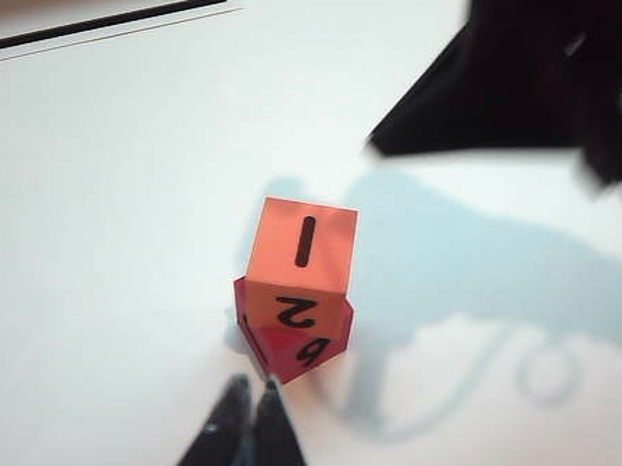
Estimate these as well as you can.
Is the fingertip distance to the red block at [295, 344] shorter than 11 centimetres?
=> No
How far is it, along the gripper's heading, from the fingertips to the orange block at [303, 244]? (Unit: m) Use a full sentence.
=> The along-axis distance from the fingertips to the orange block at [303, 244] works out to 0.193 metres.
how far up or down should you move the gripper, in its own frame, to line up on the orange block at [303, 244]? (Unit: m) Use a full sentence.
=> In gripper coordinates, the vertical correction needed to align with the orange block at [303, 244] is 0.118 metres down.
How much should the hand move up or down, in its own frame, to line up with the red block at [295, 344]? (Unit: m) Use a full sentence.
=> In the gripper's own frame, the vertical correction needed to align with the red block at [295, 344] is 0.179 metres down.
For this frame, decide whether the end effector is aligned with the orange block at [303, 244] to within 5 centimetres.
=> No
